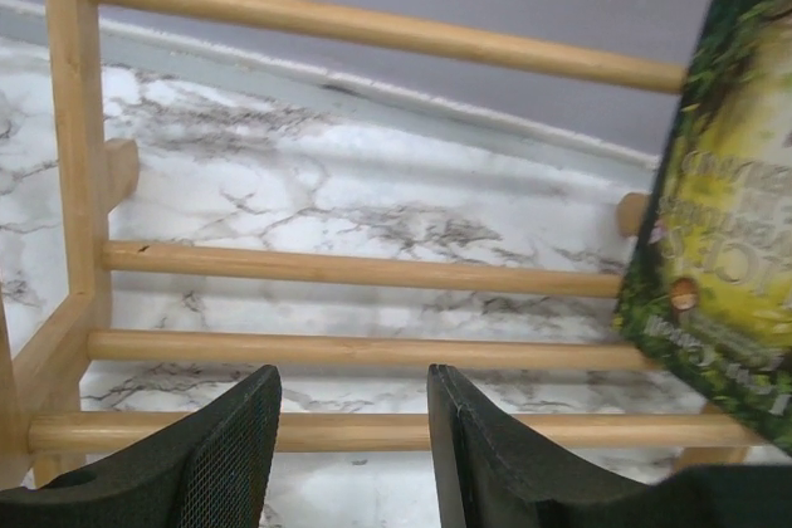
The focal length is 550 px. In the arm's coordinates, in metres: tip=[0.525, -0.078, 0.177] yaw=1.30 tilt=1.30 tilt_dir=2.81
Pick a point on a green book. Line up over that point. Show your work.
Green book: pixel (761, 307)
Going straight down, the gripper lands at: (316, 430)
Gap right in the image ≈ 0.190 m
Gap up in the image ≈ 0.053 m
Image right, in the arm's axes = (cos(yaw), sin(yaw)) = (cos(1.30), sin(1.30)) = (0.267, 0.964)
Image up, in the arm's axes = (-sin(yaw), cos(yaw)) = (-0.964, 0.267)
Move = gap right × image right + gap up × image up = 0.190 × (0.267, 0.964) + 0.053 × (-0.964, 0.267) = (0.000, 0.197) m
Goal = tip + move = (0.525, -0.078) + (0.000, 0.197) = (0.525, 0.119) m
Length of the move = √(0.000² + 0.197²) = 0.197 m
Lined up already (within 0.02 m)? 0.197 ≥ 0.02, so no
